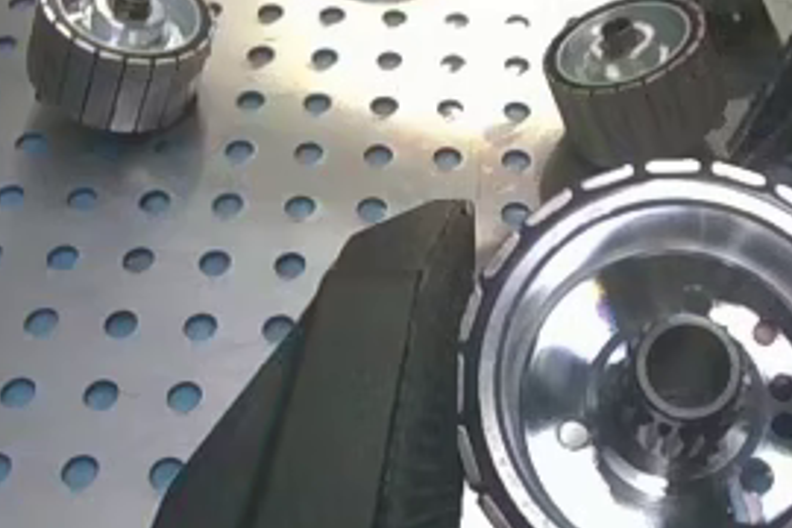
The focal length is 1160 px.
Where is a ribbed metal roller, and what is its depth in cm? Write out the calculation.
Pixel: (635, 71)
Edge pixels: (559, 107), (713, 61)
Apparent size = sqrt((713 - 559)^2 + (107 - 61)^2) = 161 px
Real size ≈ 3.4 cm
Depth = focal length * real size / apparent size = 1160 * 3.4 / 161 = 24.5 cm
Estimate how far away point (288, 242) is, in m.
0.230
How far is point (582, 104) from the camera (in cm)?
23.8
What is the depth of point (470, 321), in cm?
9.7
